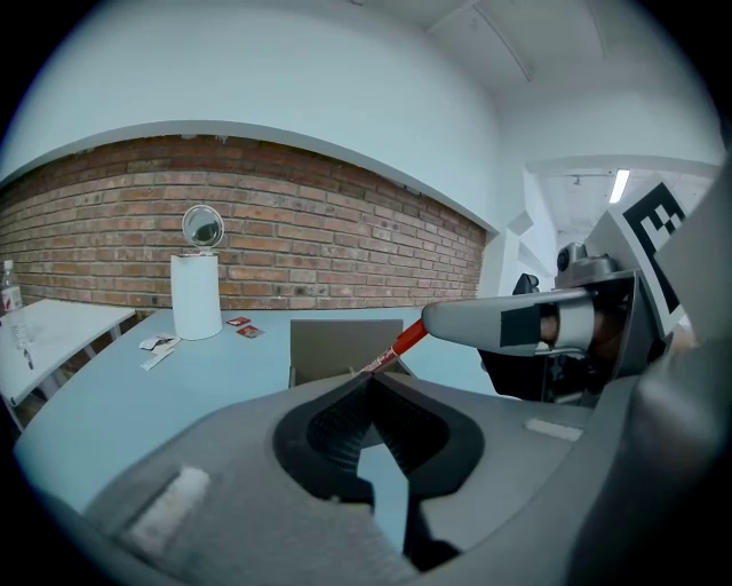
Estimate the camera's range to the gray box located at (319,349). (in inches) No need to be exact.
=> Approx. 8 inches
